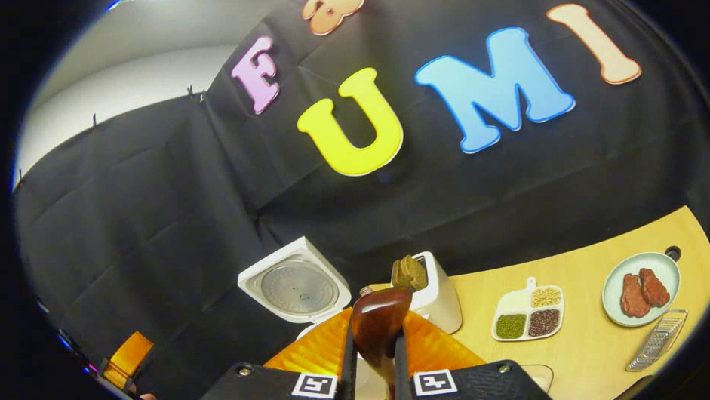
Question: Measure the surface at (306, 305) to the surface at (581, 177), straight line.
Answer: 83.6 cm

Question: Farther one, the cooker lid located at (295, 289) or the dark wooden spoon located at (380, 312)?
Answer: The cooker lid

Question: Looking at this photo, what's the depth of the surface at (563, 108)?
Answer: 40.7 cm

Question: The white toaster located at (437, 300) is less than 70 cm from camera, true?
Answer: Yep

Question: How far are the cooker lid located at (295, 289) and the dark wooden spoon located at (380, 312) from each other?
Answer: 53.0 cm

